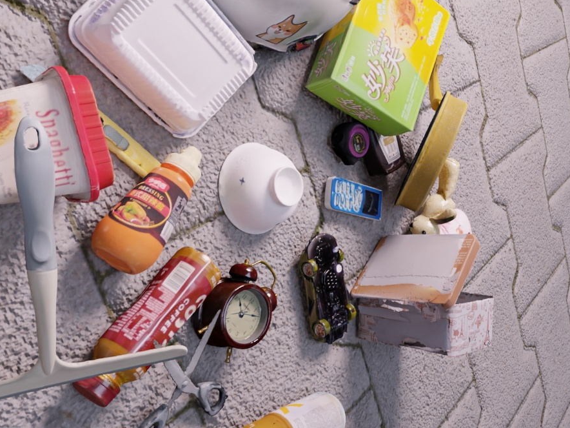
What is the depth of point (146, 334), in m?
0.58
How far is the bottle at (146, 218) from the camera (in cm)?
61.4
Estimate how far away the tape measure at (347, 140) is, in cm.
88.4
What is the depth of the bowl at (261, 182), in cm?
74.4
